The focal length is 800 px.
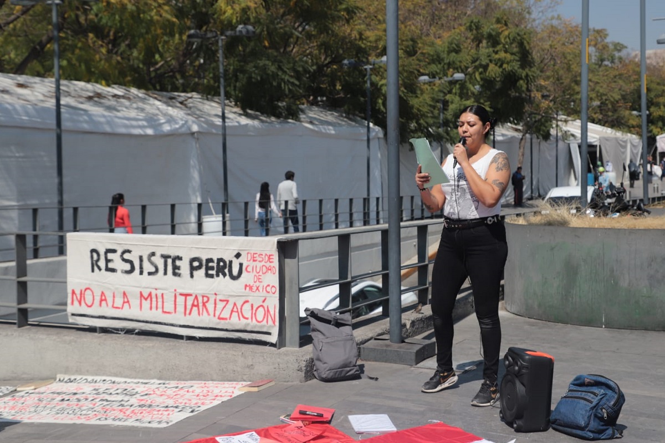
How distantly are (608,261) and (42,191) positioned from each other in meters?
12.5

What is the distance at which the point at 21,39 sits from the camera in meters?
25.4

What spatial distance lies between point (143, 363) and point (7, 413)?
3.85 feet

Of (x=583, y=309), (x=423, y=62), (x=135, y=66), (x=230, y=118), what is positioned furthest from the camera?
(x=423, y=62)

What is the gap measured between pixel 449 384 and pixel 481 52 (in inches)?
1250

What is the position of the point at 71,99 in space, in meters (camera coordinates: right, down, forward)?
(-6.21, -2.90, 19.06)

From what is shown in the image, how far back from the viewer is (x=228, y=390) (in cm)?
606

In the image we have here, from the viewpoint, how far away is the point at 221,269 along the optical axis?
6.73m

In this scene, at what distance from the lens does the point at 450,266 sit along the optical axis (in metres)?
5.43

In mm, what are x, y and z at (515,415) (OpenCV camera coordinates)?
(1089, 1152, 4773)

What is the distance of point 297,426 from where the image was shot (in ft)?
15.9

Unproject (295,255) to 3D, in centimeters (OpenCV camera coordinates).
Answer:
(-29, 26, 633)

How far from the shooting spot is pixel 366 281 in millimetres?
12656

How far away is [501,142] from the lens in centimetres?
3816

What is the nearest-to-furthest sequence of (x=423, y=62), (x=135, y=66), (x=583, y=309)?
(x=583, y=309), (x=135, y=66), (x=423, y=62)

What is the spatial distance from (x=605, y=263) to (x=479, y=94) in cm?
2985

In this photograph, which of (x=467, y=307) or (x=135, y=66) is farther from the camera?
(x=135, y=66)

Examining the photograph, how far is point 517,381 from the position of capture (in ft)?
15.8

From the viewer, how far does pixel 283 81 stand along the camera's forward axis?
26469 mm

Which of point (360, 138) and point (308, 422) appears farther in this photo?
point (360, 138)

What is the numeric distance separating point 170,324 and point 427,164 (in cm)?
305

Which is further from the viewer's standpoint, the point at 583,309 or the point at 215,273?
the point at 583,309

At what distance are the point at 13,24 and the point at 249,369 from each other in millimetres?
22799
